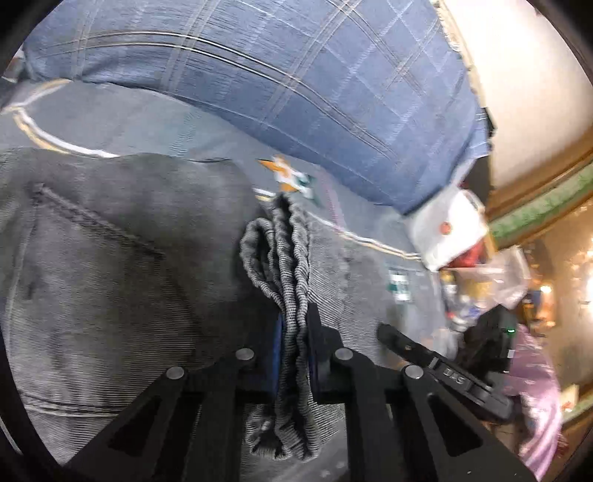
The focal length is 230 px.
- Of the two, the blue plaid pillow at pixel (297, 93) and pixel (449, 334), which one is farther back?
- Pixel (449, 334)
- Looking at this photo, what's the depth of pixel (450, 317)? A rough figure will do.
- 0.56 meters
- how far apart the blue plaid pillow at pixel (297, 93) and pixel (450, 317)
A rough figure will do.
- 0.71 meters
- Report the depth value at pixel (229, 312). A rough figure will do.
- 0.13 meters
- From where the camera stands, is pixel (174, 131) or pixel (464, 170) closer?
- Pixel (174, 131)
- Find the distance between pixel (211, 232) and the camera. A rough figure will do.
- 0.15 meters
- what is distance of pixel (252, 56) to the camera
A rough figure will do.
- 0.21 meters
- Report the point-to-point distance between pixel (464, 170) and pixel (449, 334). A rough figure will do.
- 0.50 meters
